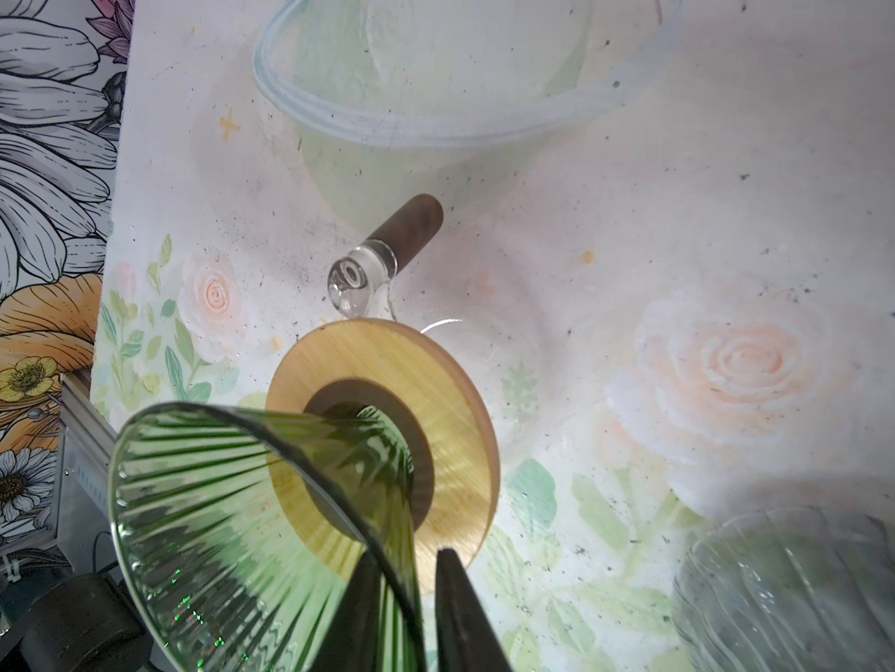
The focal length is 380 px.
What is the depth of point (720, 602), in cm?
16.5
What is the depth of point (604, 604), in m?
0.227
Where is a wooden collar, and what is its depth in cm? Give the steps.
Position in the image: (452, 378)
Edge pixels: (314, 329), (486, 535)
Span in pixels = √((486 − 314)² + (535 − 329)²) = 268 px
Actual span ≈ 8.9 cm
Depth = focal length × actual span / span in pixels = 380 × 8.9 / 268 = 12.6 cm
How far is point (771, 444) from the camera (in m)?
0.180
